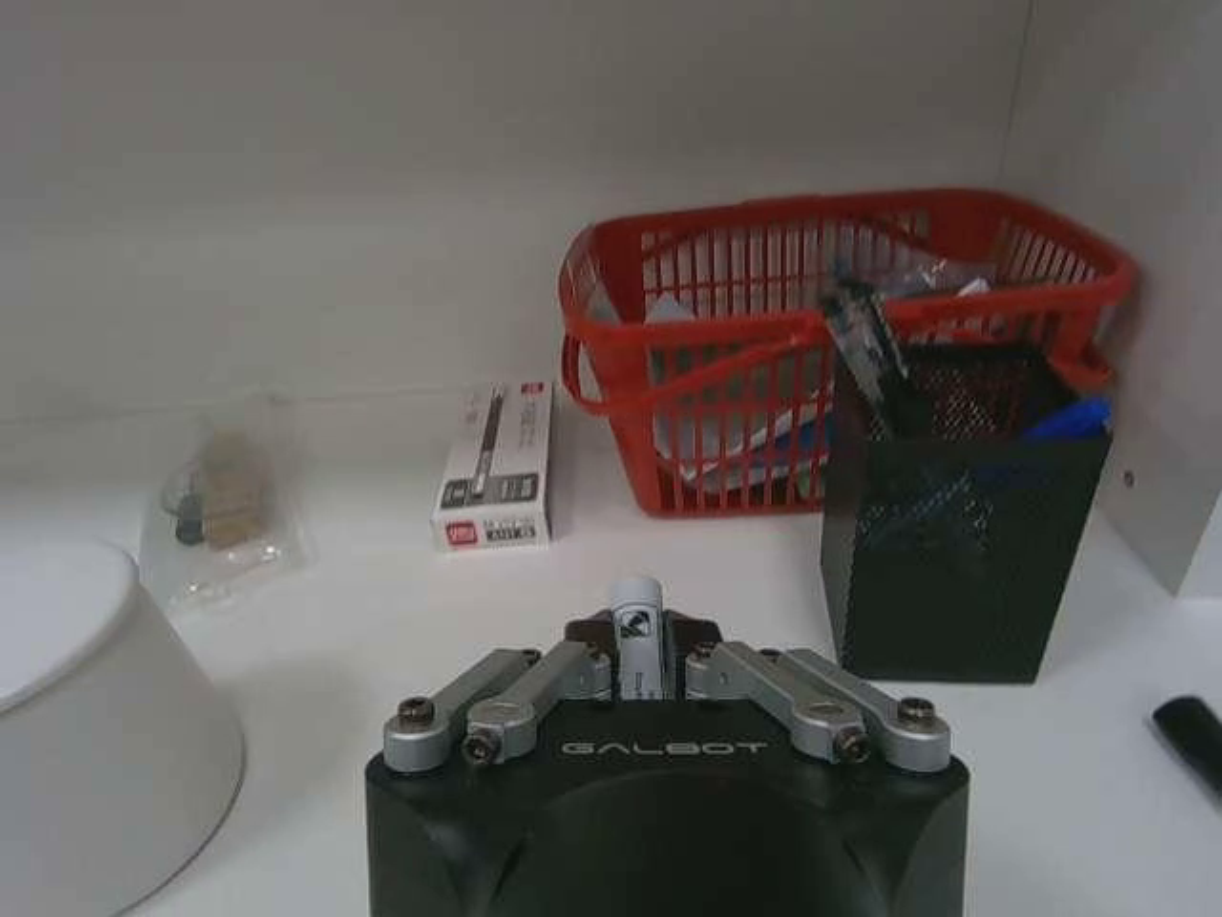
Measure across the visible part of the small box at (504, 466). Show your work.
True size ≈ 5.7 cm
Edge pixels: (446, 466), (547, 467)
Size in pixels = sqrt((547 - 446)^2 + (467 - 466)^2) = 101 px
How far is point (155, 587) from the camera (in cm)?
38.1
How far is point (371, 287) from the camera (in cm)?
49.3
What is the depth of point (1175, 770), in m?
0.24
